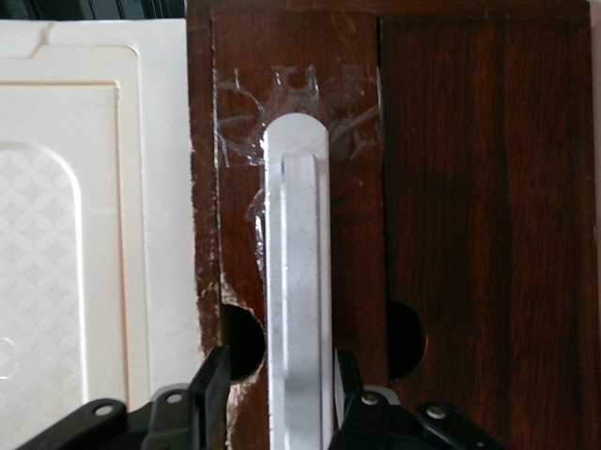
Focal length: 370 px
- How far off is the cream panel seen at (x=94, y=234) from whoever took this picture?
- 19.3 cm.
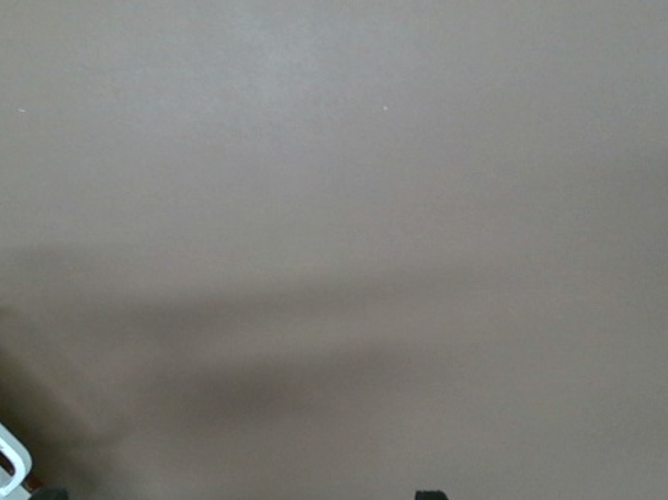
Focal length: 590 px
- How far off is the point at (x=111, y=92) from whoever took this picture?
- 52.3 cm.
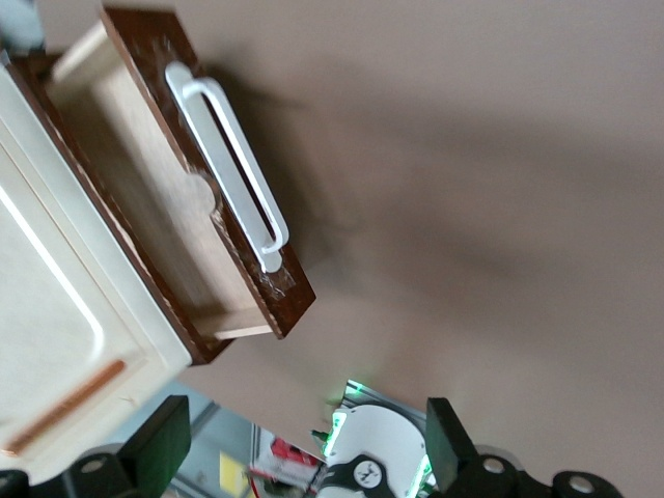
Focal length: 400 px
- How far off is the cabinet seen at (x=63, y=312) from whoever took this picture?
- 36.2 cm.
